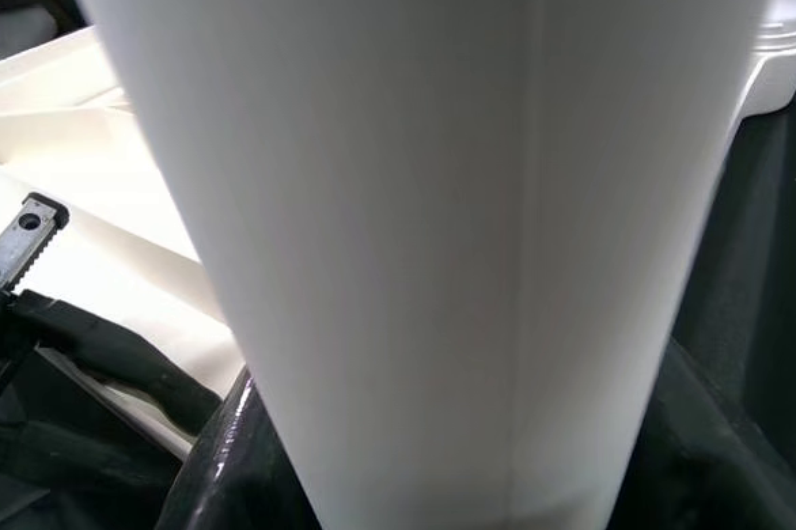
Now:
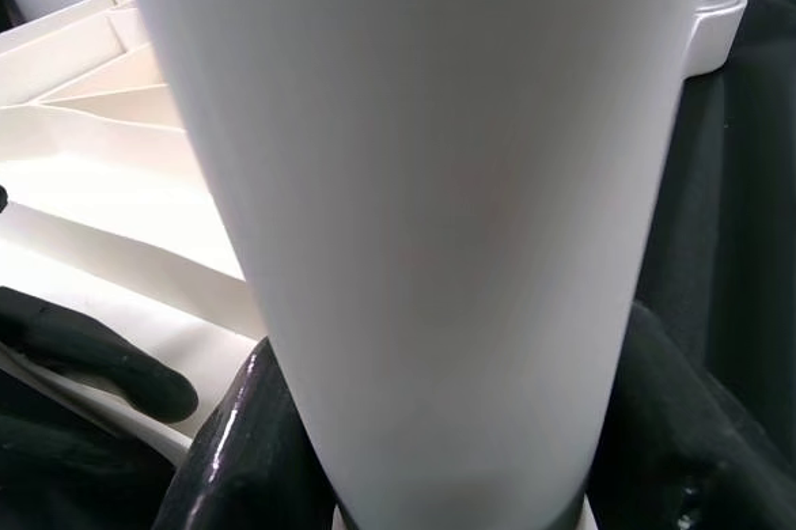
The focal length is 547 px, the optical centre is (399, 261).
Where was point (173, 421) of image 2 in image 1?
[195, 432]
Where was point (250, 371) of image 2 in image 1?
on the gripper
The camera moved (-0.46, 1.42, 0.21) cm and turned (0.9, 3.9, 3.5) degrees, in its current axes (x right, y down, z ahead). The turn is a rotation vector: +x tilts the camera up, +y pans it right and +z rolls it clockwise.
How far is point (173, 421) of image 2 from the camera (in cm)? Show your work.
Same point in image 1: (195, 432)
Lens distortion: small
With the camera's turn undone = (195, 432) rotated by (-0.9, -3.9, -3.5) degrees = (162, 460)
Disparity in y = 460 - 421 = 39 px
Pixels from centre = 460 - 261 = 199 px
Depth = (focal length * move down - pixels from centre * move ahead) / disparity = (547 * 1.42 - 199 * 0.21) / 39 = (776.74 - 41.79) / 39 = 734.95 / 39 = 18.8 cm
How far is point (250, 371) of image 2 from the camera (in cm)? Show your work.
Same point in image 1: it moves with the camera, so can't triangulate
Depth: about 6.9 cm
